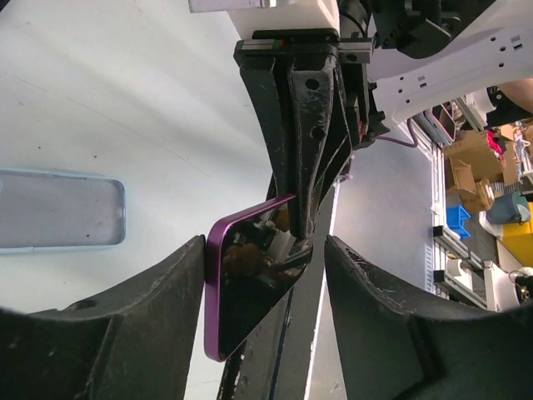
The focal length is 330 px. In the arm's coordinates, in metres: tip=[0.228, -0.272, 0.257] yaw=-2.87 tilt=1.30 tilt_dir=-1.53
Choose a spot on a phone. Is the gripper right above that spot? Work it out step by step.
Phone: at (256, 260)
Where the gripper would land: (246, 244)
Offset right in the image ≈ 0.014 m
Offset up in the image ≈ -0.006 m
Image right, in the arm's axes = (cos(yaw), sin(yaw)) = (cos(-2.87), sin(-2.87)) = (-0.963, -0.268)
Image up, in the arm's axes = (-sin(yaw), cos(yaw)) = (0.268, -0.963)
Move = offset right · image right + offset up · image up = 0.014 · (-0.963, -0.268) + (-0.006) · (0.268, -0.963) = (-0.015, 0.002) m
Target = tip + move = (0.228, -0.272) + (-0.015, 0.002) = (0.213, -0.270) m
Length of the move = √((-0.015)² + 0.002²) = 0.015 m
Lined up (within 0.02 m)? 0.015 < 0.02, so yes
